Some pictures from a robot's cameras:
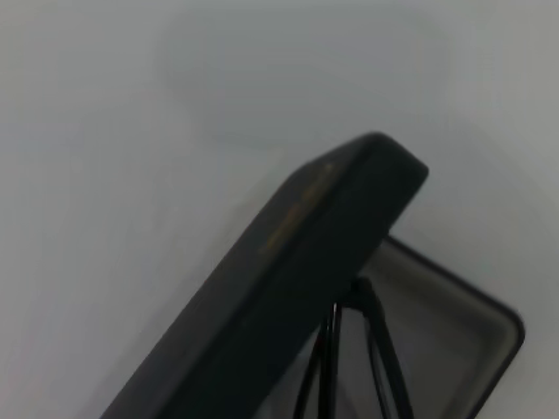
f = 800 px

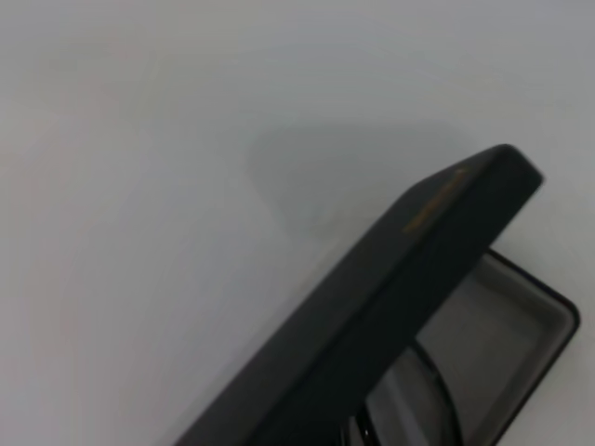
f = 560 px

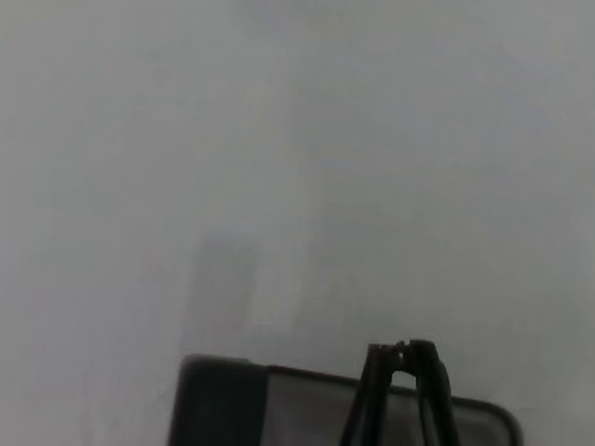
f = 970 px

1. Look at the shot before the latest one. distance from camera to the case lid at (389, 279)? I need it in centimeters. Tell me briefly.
16.1 cm, roughly.
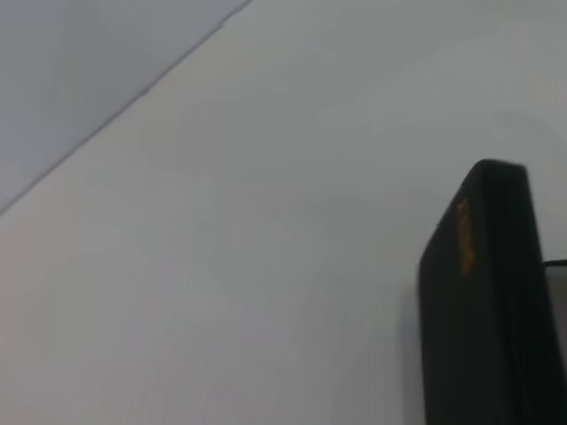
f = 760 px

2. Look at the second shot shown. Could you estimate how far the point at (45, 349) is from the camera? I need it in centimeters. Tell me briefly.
Looks like 23.3 cm.
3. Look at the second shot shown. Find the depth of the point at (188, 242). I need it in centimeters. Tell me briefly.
25.1 cm, roughly.
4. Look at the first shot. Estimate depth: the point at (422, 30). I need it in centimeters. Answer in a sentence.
It's 28.7 cm away.
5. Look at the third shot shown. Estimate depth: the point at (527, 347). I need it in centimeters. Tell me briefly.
Close to 24.8 cm.
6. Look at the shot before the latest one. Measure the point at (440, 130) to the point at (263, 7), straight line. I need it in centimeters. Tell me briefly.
Roughly 6.5 cm in a straight line.
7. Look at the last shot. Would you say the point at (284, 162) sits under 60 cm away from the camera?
yes
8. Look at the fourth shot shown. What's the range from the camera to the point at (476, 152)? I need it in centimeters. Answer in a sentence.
It's roughly 37.0 cm from the lens.
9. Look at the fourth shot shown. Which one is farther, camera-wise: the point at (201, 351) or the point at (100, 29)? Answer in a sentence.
The farther one is the point at (100, 29).
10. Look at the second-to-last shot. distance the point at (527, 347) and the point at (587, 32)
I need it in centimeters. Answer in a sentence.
That's roughly 8.1 cm.
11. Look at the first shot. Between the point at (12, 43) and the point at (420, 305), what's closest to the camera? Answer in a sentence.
The nearer one is the point at (420, 305).
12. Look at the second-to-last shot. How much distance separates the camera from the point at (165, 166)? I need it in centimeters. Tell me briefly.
Approximately 28.6 cm.
